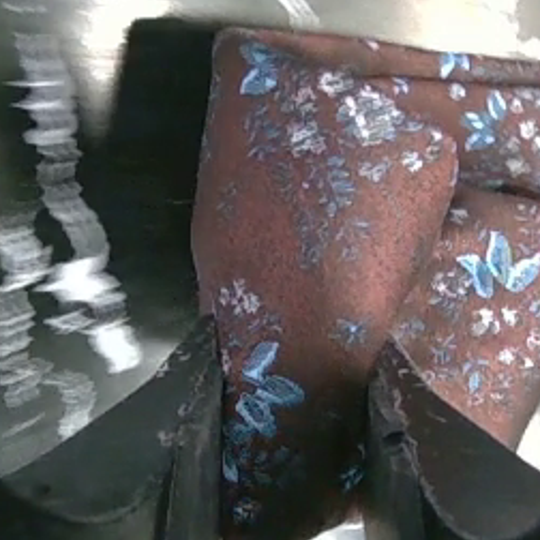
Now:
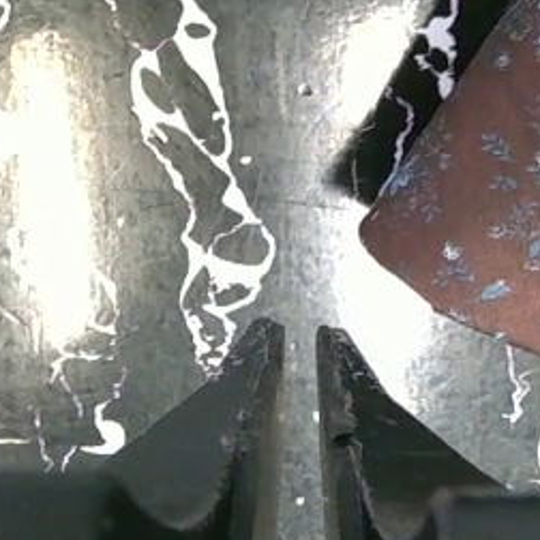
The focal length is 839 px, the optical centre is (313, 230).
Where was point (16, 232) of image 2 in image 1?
out of view
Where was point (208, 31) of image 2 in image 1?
out of view
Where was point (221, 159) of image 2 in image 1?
out of view
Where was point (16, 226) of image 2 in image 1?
out of view
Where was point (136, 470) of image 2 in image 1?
on the gripper
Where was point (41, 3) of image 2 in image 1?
out of view
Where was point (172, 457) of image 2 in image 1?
on the gripper
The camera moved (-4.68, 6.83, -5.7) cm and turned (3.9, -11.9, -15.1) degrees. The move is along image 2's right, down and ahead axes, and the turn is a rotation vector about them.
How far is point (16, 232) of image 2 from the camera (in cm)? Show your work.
In image 1: out of view, so can't triangulate
Estimated depth ~ 23.5 cm
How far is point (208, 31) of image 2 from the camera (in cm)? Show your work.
In image 1: out of view, so can't triangulate
Estimated depth ~ 22.6 cm
